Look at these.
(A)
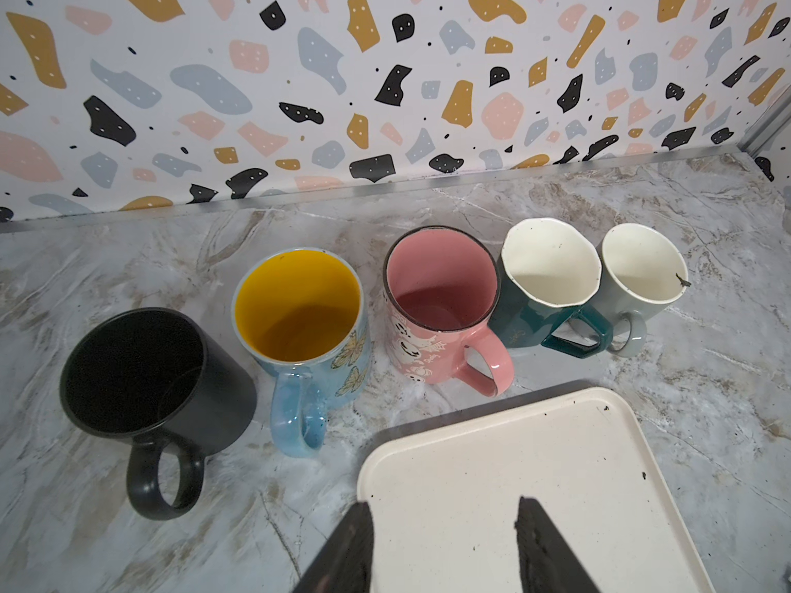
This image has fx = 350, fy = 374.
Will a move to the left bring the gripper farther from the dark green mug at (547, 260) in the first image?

yes

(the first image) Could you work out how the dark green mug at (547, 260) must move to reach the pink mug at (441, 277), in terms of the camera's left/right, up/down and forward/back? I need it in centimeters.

left by 9.9 centimetres, down by 1.6 centimetres, back by 1.0 centimetres

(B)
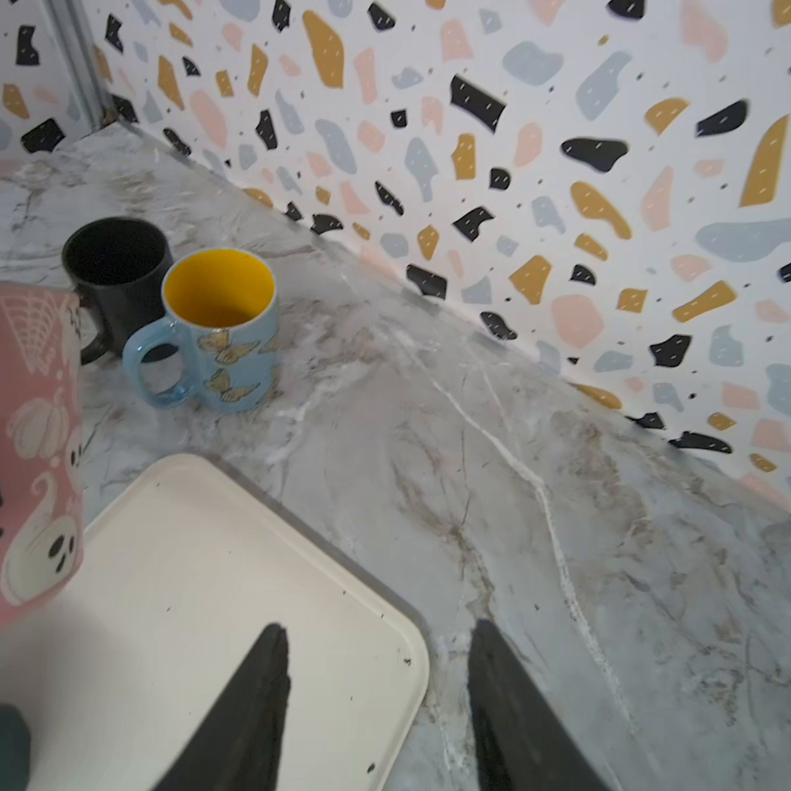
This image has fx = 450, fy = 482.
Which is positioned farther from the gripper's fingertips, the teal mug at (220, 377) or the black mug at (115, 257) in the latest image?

the black mug

